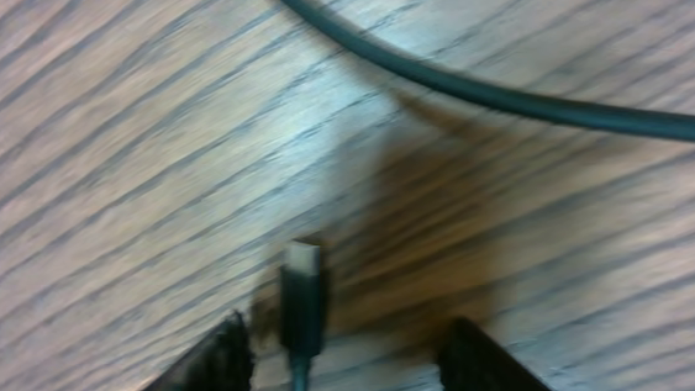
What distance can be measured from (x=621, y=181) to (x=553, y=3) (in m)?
0.043

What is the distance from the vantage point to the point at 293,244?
0.339 ft

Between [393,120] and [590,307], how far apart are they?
65 millimetres

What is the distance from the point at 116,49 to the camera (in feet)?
0.343

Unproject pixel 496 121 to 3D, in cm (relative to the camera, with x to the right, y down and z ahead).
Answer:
(3.5, -1.7, 9.2)

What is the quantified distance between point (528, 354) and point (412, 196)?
0.048 m

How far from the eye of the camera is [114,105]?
10.6cm

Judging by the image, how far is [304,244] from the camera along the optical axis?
10.3cm

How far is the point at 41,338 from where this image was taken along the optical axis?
0.387 feet

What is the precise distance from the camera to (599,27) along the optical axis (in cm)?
8.7

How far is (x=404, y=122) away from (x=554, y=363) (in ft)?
0.227

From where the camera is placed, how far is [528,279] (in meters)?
0.095

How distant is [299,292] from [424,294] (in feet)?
0.103

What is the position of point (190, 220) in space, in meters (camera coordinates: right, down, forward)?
(-0.041, 0.006, 0.107)

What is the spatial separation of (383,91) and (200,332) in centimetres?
8.0

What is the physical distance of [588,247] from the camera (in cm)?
9.2

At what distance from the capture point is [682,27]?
84 mm

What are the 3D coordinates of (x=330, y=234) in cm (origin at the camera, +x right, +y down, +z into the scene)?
(-0.4, 1.0, 10.1)

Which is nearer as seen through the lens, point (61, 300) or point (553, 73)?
point (553, 73)

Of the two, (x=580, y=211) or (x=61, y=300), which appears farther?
(x=61, y=300)
